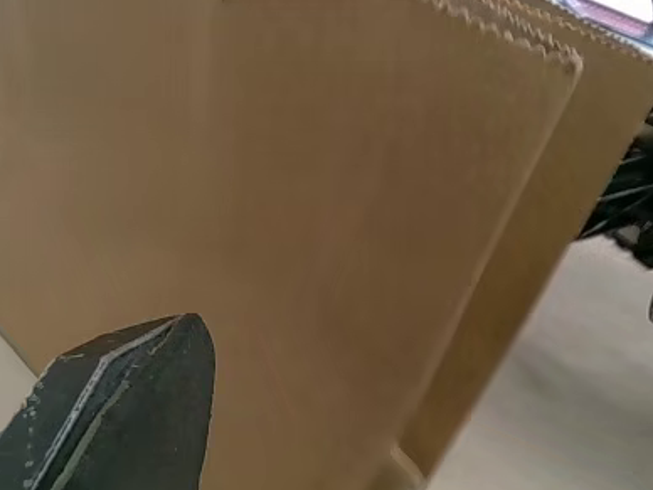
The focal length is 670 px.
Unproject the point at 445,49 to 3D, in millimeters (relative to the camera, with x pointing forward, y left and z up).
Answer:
(104, -18, 30)

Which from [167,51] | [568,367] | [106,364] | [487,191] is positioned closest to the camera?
[106,364]

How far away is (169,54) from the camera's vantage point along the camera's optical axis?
13.9 centimetres

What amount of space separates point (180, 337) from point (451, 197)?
0.158 feet

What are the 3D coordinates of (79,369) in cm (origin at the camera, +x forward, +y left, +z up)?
(7.2, 2.6, -1.3)

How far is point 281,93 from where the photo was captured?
12.3cm

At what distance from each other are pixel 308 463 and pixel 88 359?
0.07 metres

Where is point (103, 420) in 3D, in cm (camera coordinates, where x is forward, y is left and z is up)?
(6.4, 2.1, -1.7)

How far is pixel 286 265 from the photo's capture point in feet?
0.42

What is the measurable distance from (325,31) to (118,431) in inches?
3.05

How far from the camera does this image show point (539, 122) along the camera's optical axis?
0.320 feet

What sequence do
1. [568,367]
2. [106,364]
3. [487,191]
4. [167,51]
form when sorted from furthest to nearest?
[568,367] > [167,51] > [487,191] > [106,364]

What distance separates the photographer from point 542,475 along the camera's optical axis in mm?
218

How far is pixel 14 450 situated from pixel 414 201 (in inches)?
2.76

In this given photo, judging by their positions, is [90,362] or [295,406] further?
[295,406]

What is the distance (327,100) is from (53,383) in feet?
0.22

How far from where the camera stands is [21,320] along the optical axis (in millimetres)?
196

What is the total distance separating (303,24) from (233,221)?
4.0 cm

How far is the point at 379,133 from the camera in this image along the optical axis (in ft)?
0.37

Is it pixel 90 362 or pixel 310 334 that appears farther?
pixel 310 334

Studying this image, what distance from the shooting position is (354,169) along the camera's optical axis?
0.12 metres

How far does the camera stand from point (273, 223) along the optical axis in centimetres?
12.8
